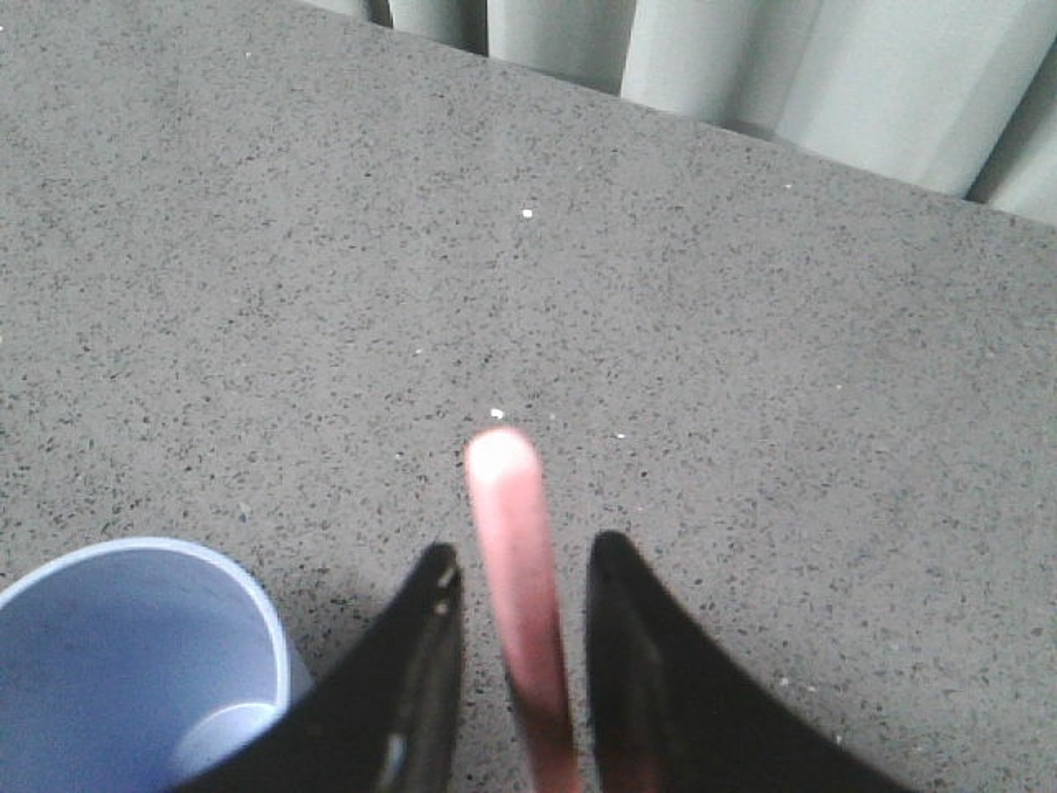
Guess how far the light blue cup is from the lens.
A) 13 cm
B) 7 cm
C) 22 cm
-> C) 22 cm
